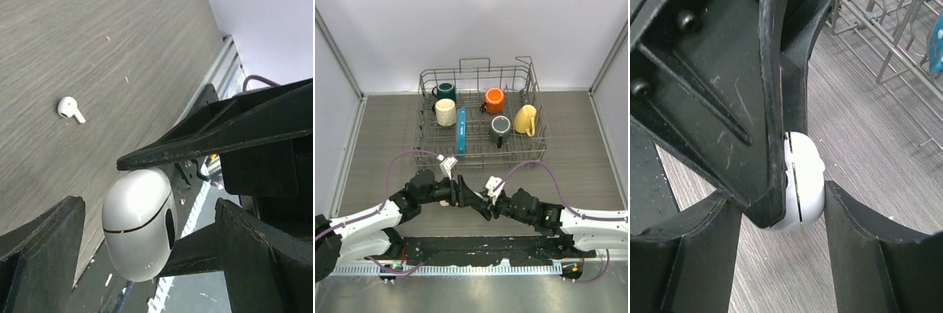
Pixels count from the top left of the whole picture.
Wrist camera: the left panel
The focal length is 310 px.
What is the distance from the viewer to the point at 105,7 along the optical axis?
1.135 feet

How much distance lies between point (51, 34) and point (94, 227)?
0.180 m

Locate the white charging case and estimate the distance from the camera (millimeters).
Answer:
(139, 234), 117 millimeters

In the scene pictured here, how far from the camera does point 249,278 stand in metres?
0.094

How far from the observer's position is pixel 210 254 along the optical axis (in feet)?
0.467

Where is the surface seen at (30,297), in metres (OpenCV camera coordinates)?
(-0.034, 0.038, 0.082)

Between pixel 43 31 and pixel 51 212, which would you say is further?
pixel 43 31

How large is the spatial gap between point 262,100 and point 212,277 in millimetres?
381

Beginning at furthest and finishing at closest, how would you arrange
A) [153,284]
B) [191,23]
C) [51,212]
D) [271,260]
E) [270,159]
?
[191,23], [153,284], [270,159], [51,212], [271,260]

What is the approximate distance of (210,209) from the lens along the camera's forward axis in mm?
494

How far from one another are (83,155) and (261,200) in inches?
6.71

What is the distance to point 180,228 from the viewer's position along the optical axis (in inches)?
16.26

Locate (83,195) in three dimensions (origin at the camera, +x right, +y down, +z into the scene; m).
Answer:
(-0.068, 0.037, 0.284)

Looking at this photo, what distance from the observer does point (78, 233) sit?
135mm

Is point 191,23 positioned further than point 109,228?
Yes

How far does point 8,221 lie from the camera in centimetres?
22.2

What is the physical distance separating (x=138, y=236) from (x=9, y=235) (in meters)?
0.046

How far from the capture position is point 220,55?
2.045 feet
